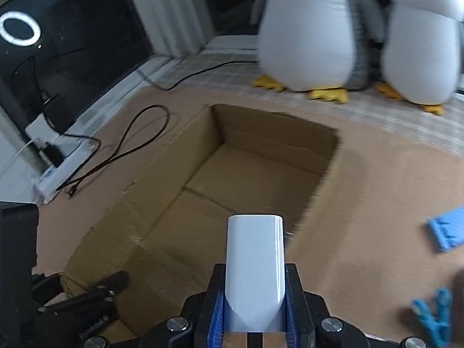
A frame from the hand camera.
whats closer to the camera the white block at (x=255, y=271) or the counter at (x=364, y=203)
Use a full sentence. Between the white block at (x=255, y=271) and the counter at (x=364, y=203), the one more in the foreground is the white block.
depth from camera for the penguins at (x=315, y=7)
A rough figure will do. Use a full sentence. From the viewpoint of this photo, the penguins at (x=315, y=7) are 293 mm away.
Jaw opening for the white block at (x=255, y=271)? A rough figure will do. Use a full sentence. The white block at (x=255, y=271) is approximately 22 mm in width.
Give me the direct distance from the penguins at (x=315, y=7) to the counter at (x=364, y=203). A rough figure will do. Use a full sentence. The penguins at (x=315, y=7) and the counter at (x=364, y=203) are 262 mm apart.
